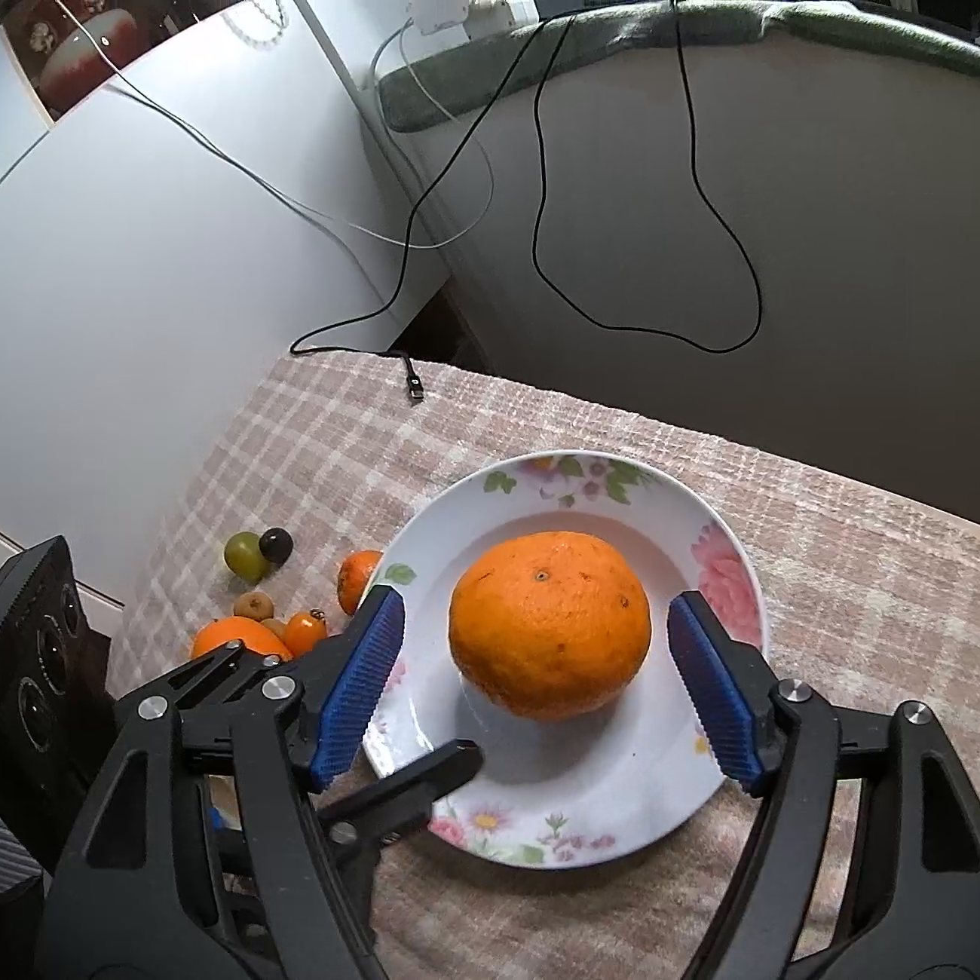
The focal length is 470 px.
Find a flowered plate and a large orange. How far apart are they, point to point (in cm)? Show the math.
Flowered plate: at (594, 787), depth ≈ 15.1 cm
Large orange: at (552, 614), depth ≈ 14.3 cm
Gap across the image ≈ 8.0 cm
Depth gap = 15.1 - 14.3 = 0.8 cm
Distance = √(gap across the image² + depth gap²) = √(8.0² + 0.8²) = 8.0 cm
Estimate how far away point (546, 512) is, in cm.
21.8
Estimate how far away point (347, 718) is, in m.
0.07
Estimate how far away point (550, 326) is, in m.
0.64
